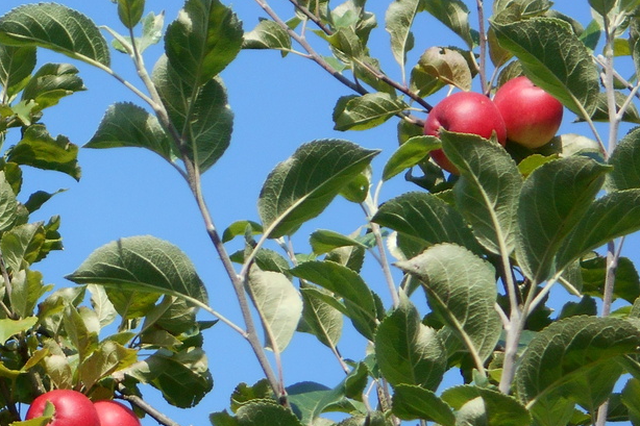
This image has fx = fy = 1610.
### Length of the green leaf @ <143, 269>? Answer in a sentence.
In the real world, the longest dimension of the green leaf @ <143, 269> is about 85 mm.

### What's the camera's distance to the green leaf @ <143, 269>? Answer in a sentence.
As far as I can tell, the green leaf @ <143, 269> is 1147 mm from the camera.

